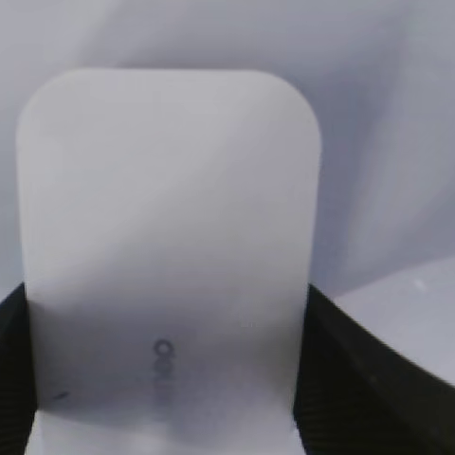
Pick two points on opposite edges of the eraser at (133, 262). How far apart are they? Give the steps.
Actual span ≈ 6.1 cm
Edge pixels: (24, 262), (309, 262)
Span in pixels = 309 − 24 = 285 px
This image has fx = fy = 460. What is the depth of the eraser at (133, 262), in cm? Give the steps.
Distance from the camera = focal length × actual span / span in pixels = 460 × 6.1 / 285 = 9.8 cm
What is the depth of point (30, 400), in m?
0.10
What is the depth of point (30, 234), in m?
0.10
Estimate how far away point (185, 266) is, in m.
0.10
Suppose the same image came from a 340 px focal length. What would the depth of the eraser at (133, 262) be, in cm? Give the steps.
Distance from the camera = focal length × actual span / span in pixels = 340 × 6.1 / 285 = 7.3 cm
